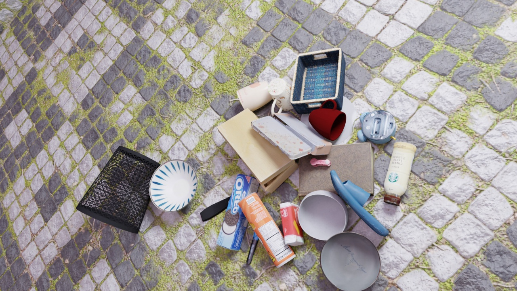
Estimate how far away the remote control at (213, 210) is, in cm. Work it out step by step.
Opposite edges: (200, 214), (230, 198)
Physical span across the view ≈ 11.1 cm
Span in pixels = √((230 − 200)² + (214 − 198)²) = 34 px
Focal length ≈ 370 px
Distance from the camera = focal length × physical span / span in pixels = 370 × 11.1 / 34 = 120.8 cm
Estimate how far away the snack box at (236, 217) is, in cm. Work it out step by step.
Opposite edges: (248, 176), (227, 249)
Physical span across the view ≈ 23.3 cm
Span in pixels = √((248 − 227)² + (249 − 176)²) = 76 px
Distance from the camera = focal length × physical span / span in pixels = 370 × 23.3 / 76 = 113.4 cm
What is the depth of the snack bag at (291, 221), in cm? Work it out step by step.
Opposite edges: (287, 202), (294, 246)
Physical span across the view ≈ 12.4 cm
Span in pixels = √((294 − 287)² + (246 − 202)²) = 45 px
Distance from the camera = focal length × physical span / span in pixels = 370 × 12.4 / 45 = 102.0 cm
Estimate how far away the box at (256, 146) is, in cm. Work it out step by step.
Opposite edges: (233, 116), (284, 181)
Physical span across the view ≈ 25.2 cm
Span in pixels = √((284 − 233)² + (181 − 116)²) = 83 px
Distance from the camera = focal length × physical span / span in pixels = 370 × 25.2 / 83 = 112.3 cm
